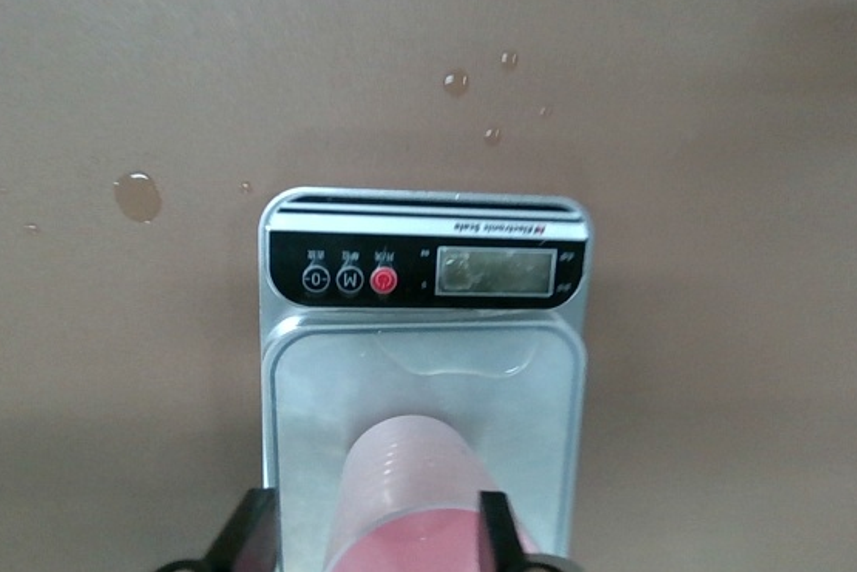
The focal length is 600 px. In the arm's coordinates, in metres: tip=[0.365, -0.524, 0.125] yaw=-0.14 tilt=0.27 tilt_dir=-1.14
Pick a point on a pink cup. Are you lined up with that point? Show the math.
Pink cup: pixel (409, 537)
Spot straight below the gripper: (355, 369)
Error right in the picture ≈ 0.013 m
Error up in the picture ≈ -0.033 m
Picture right, in the arm's axes = (cos(yaw), sin(yaw)) = (cos(-0.14), sin(-0.14)) = (0.990, -0.140)
Picture up, in the arm's axes = (-sin(yaw), cos(yaw)) = (0.140, 0.990)
Move = error right × picture right + error up × picture up = 0.013 × (0.990, -0.140) + (-0.033) × (0.140, 0.990) = (0.008, -0.034) m
Goal = tip + move = (0.365, -0.524) + (0.008, -0.034) = (0.373, -0.558) m
Length of the move = √(0.008² + (-0.034)²) = 0.035 m
Lined up (within 0.02 m)? 0.035 ≥ 0.02, so no
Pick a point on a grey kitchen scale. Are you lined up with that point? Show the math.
Grey kitchen scale: pixel (425, 382)
Spot straight below the gripper: (355, 369)
Error right in the picture ≈ 0.031 m
Error up in the picture ≈ -0.009 m
Picture right, in the arm's axes = (cos(yaw), sin(yaw)) = (cos(-0.14), sin(-0.14)) = (0.990, -0.140)
Picture up, in the arm's axes = (-sin(yaw), cos(yaw)) = (0.140, 0.990)
Move = error right × picture right + error up × picture up = 0.031 × (0.990, -0.140) + (-0.009) × (0.140, 0.990) = (0.029, -0.013) m
Goal = tip + move = (0.365, -0.524) + (0.029, -0.013) = (0.394, -0.537) m
Length of the move = √(0.029² + (-0.013)²) = 0.032 m
Lined up (within 0.02 m)? 0.032 ≥ 0.02, so no
